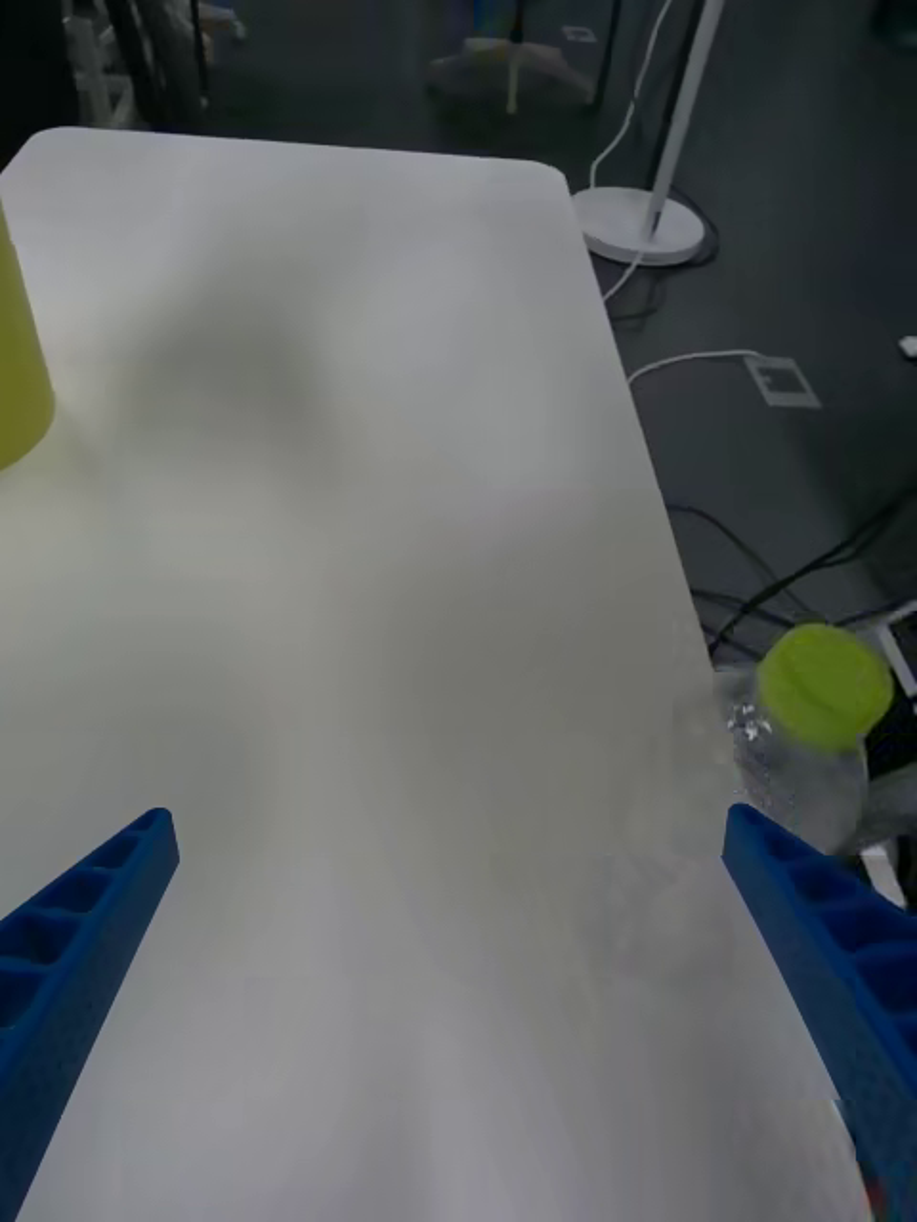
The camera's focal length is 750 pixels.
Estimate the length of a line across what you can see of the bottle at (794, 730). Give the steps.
Physical span ~ 4.1 cm
Edge pixels: (724, 714), (862, 747)
Apparent span = sqrt((862 - 724)**2 + (747 - 714)**2) = 142 px
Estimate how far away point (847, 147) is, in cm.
294.8
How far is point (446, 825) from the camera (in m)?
0.372
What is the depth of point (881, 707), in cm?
18.8
